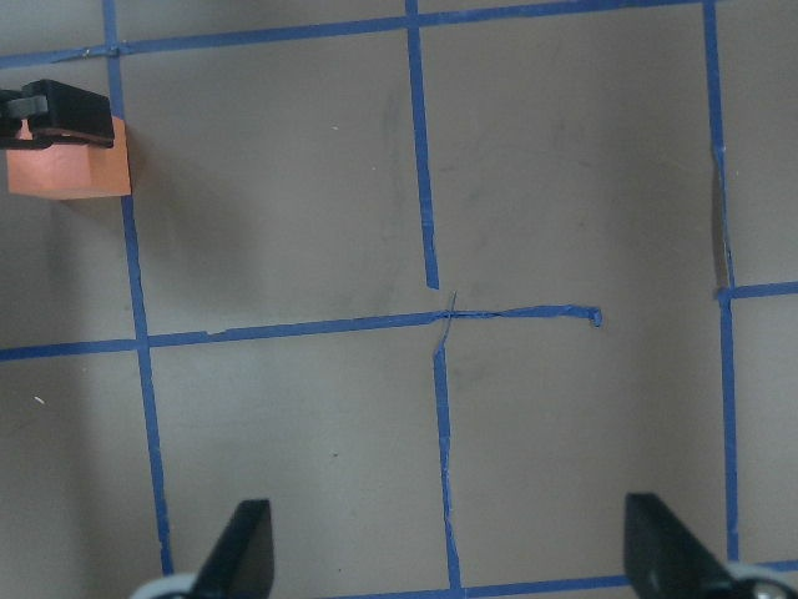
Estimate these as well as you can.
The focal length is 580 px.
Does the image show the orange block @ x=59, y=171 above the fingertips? yes
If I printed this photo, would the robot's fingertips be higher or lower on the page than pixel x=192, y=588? higher
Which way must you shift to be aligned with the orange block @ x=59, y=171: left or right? left
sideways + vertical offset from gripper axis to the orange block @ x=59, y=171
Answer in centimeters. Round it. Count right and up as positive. -26, 12
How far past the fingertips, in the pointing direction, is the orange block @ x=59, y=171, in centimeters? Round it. 26
